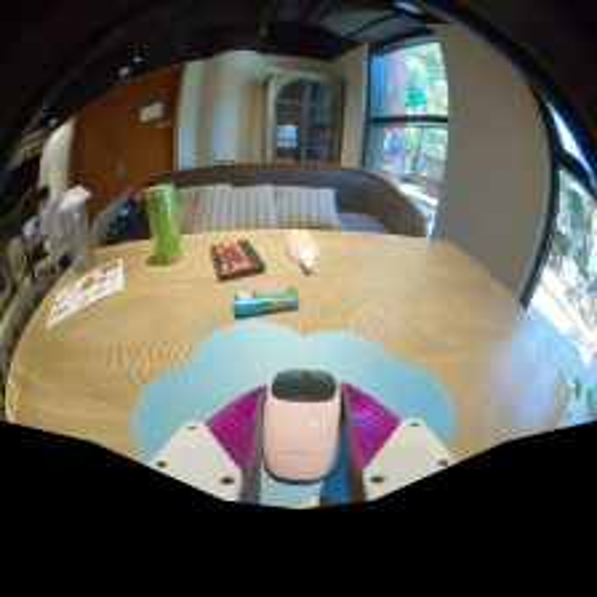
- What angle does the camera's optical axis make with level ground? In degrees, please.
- 36°
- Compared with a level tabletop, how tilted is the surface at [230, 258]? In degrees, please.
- 1°
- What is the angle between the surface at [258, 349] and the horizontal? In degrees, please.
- 1°
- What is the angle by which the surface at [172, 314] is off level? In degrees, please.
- 0°
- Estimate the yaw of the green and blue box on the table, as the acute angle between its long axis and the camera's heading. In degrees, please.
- 71°
